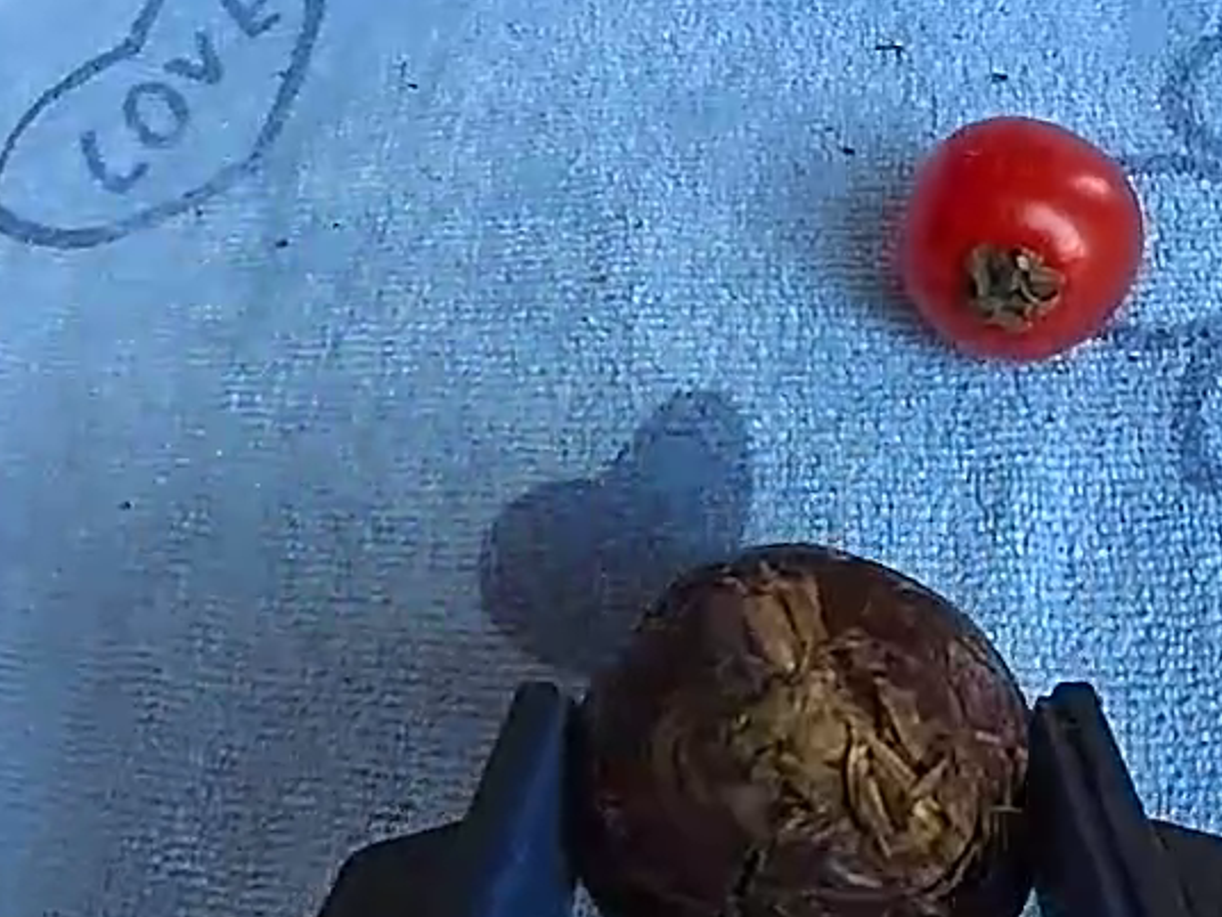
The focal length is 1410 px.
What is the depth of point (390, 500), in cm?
16.6
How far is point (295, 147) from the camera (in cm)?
20.6
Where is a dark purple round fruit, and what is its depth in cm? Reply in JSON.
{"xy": [803, 758], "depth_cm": 10.2}
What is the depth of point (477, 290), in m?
0.18
